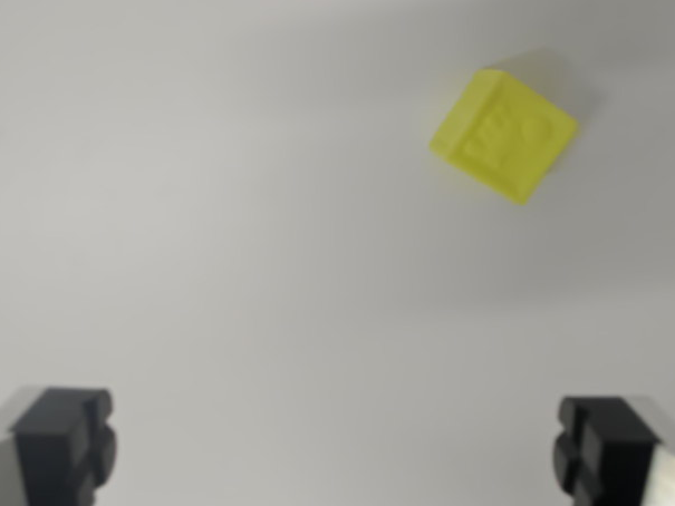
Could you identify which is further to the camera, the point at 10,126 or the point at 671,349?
the point at 671,349

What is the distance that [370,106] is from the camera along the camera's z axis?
13.86 inches

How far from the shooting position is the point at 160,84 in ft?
1.140

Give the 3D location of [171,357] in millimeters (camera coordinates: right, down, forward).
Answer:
(-119, 75, 404)

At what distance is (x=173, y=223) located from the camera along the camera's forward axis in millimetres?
375

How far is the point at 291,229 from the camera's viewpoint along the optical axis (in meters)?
0.376

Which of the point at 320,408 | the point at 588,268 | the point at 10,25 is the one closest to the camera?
the point at 10,25

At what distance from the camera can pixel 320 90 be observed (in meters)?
0.349

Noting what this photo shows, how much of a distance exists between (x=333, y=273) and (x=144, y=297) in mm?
131

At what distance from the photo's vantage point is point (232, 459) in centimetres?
43.1

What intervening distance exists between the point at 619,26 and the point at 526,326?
200 millimetres

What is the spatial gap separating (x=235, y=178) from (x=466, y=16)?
0.563ft

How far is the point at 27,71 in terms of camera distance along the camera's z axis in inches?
13.56

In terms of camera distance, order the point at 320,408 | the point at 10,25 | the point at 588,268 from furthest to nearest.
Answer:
the point at 320,408 → the point at 588,268 → the point at 10,25

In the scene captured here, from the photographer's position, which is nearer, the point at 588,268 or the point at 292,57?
the point at 292,57

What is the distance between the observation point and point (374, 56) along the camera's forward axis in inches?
13.50

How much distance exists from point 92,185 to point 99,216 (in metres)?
0.021

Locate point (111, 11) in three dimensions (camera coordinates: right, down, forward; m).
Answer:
(-0.132, -0.141, 0.335)

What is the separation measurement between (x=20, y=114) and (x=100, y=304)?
0.431ft

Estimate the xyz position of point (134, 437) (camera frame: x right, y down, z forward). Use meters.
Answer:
(-0.151, 0.138, 0.423)

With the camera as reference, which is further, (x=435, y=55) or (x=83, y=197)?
(x=83, y=197)

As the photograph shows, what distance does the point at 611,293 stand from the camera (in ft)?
1.290

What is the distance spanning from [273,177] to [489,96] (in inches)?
5.60
